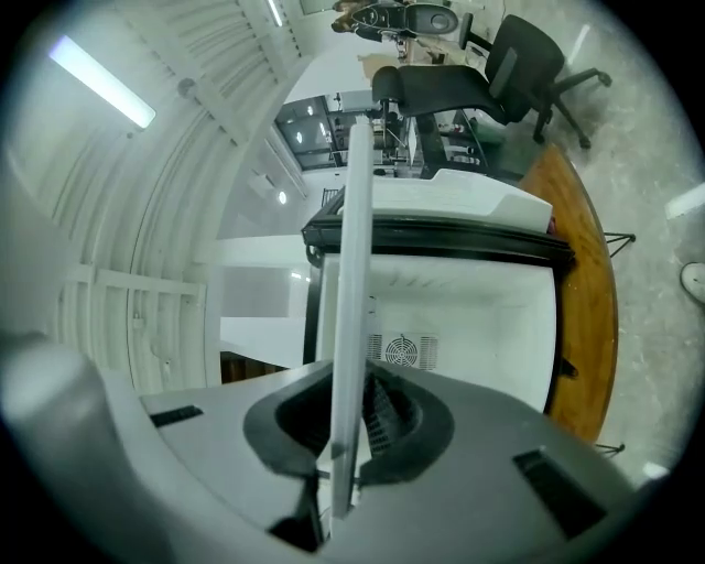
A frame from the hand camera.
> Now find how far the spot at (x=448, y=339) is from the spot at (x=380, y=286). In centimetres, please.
24.3 cm.
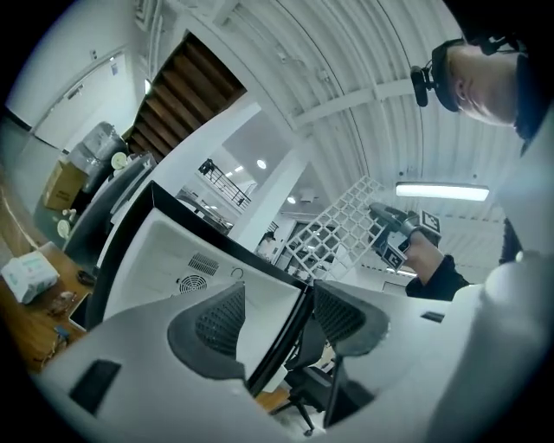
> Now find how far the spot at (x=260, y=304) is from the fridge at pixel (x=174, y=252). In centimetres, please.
30.5 cm.
